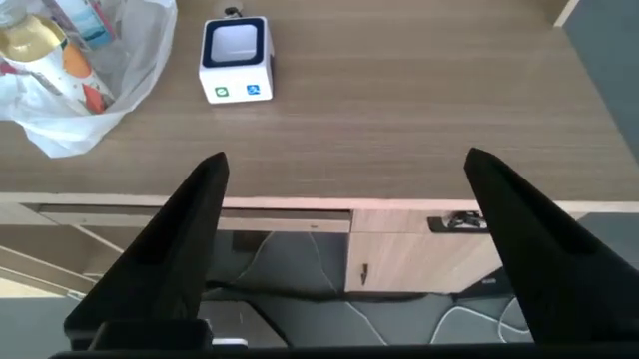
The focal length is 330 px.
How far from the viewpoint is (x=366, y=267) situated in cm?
79.8

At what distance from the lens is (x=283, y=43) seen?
562mm

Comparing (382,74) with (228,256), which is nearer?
(382,74)

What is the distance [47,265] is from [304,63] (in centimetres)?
94.6

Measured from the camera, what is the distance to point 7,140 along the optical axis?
44.9 centimetres

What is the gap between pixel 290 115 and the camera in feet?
1.571

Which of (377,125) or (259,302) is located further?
(259,302)

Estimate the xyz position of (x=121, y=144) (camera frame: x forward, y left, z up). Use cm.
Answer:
(44.9, 27.5, 4.7)

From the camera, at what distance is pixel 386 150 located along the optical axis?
450mm

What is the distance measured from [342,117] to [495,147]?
8.65 inches

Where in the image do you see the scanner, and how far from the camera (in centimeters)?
(238, 60), 45.6 centimeters

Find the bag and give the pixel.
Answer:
[75,85]

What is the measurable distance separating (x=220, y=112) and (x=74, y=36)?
0.246 meters

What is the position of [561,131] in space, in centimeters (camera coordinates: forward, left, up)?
(47.3, -35.5, 6.8)

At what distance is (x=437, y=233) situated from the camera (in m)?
0.615

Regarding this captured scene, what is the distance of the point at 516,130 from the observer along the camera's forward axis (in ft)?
1.549

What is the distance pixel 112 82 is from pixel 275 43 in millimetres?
263

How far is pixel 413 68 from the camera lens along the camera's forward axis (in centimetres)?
53.2

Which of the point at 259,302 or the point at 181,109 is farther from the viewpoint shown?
the point at 259,302
